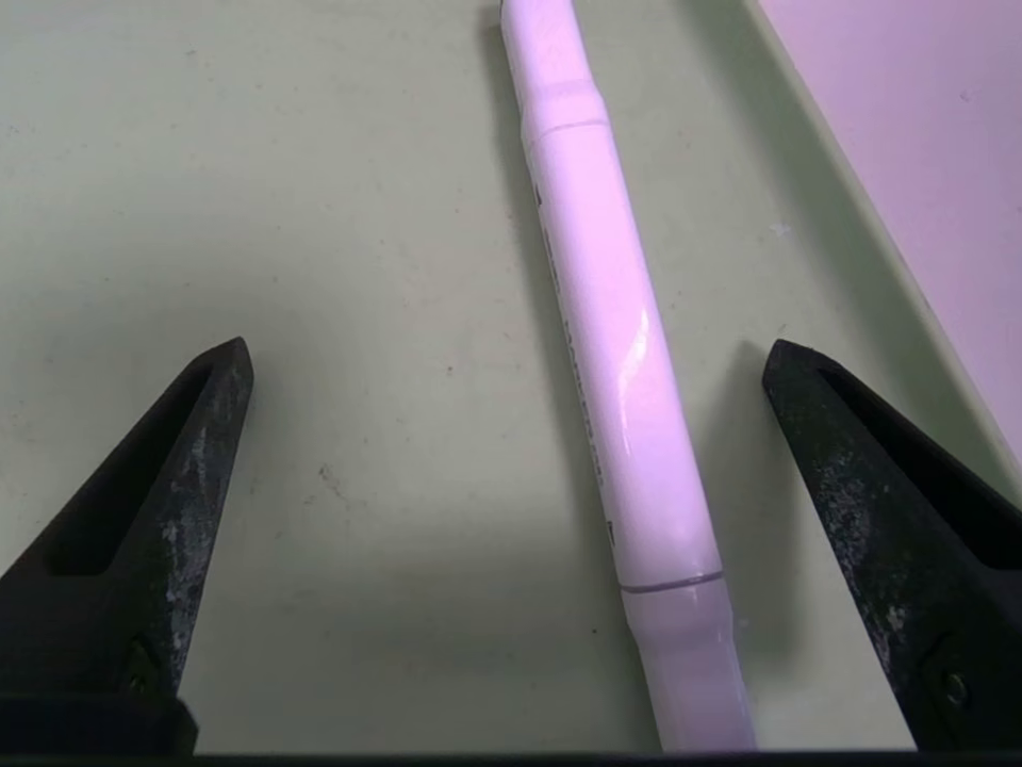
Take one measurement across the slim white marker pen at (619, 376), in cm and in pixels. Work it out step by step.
Actual size: about 1.5 cm
Endpoints: (578, 386), (671, 364)
Size in the image = sqrt((671 - 578)^2 + (386 - 364)^2) = 96 px
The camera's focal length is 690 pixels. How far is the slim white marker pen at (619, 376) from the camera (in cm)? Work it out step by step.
Depth = focal length * actual size / size in the image = 690 * 1.5 / 96 = 10.8 cm
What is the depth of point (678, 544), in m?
0.105
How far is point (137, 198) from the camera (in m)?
0.129
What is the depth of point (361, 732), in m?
0.112
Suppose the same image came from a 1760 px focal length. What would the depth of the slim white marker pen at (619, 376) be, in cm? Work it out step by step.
Depth = focal length * actual size / size in the image = 1760 * 1.5 / 96 = 27.5 cm
